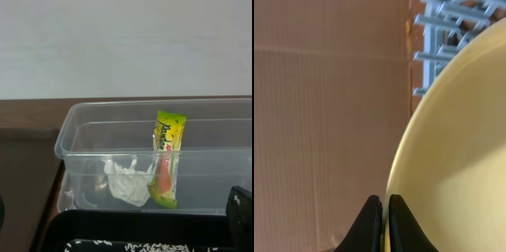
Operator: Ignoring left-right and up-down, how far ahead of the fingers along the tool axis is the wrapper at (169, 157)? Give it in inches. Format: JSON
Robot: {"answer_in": 5.1}
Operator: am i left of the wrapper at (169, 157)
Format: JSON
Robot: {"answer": true}
